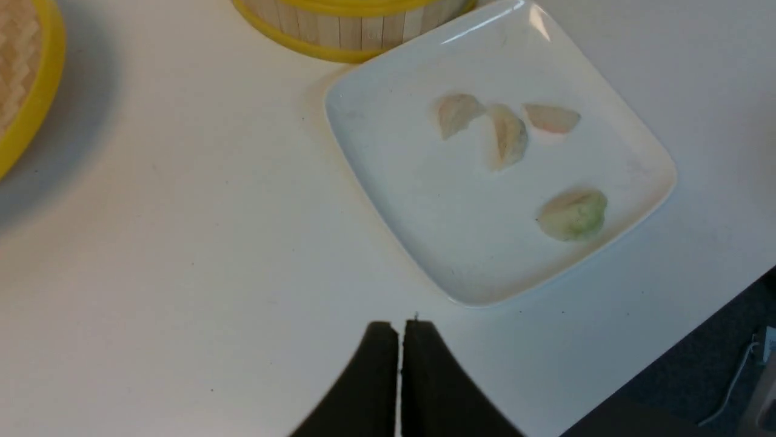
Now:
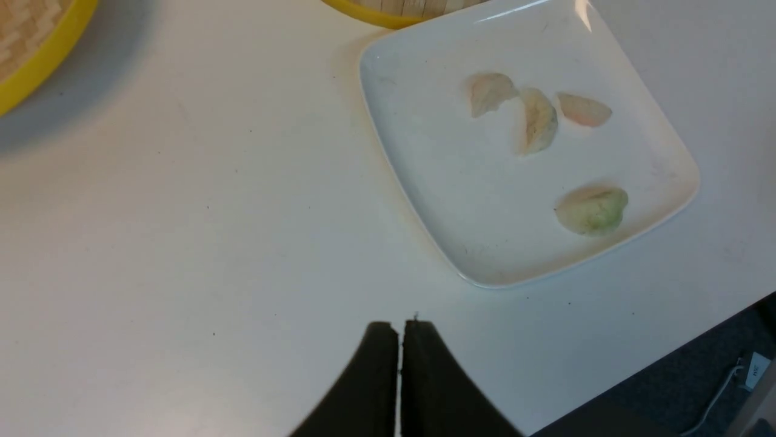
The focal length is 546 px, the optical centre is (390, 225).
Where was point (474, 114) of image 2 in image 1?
[444, 136]
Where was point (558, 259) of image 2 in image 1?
[546, 269]
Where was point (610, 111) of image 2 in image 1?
[578, 116]
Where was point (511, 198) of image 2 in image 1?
[492, 215]
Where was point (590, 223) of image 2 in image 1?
[573, 229]
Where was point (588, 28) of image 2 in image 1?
[546, 37]
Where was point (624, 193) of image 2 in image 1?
[603, 195]
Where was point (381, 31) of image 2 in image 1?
[343, 68]
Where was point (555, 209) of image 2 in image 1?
[536, 219]
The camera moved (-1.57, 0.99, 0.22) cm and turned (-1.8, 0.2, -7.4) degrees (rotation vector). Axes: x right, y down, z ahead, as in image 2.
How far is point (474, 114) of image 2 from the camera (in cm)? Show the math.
Same point in image 1: (444, 136)
Lens distortion: small
With the camera's turn undone = (444, 136) rotated by (1.8, -0.2, 7.4) degrees = (455, 126)
Parallax in x = 455 - 474 = -19 px
Pixels from centre = 455 - 390 = 65 px
Depth = (focal length · move right - pixels from centre · move ahead) / parallax = (546 · (-1.57) - 65 · 0.22) / (-19) = (-857.22 - 14.3) / (-19) = -871.52 / (-19) = 45.9 cm
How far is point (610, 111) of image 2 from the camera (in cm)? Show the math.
Same point in image 1: (578, 116)
Lens distortion: small
With the camera's turn undone = (578, 116) rotated by (1.8, -0.2, 7.4) degrees = (591, 123)
Parallax in x = 591 - 610 = -19 px
Pixels from centre = 591 - 390 = 201 px
Depth = (focal length · move right - pixels from centre · move ahead) / parallax = (546 · (-1.57) - 201 · 0.22) / (-19) = (-857.22 - 44.22) / (-19) = -901.44 / (-19) = 47.4 cm
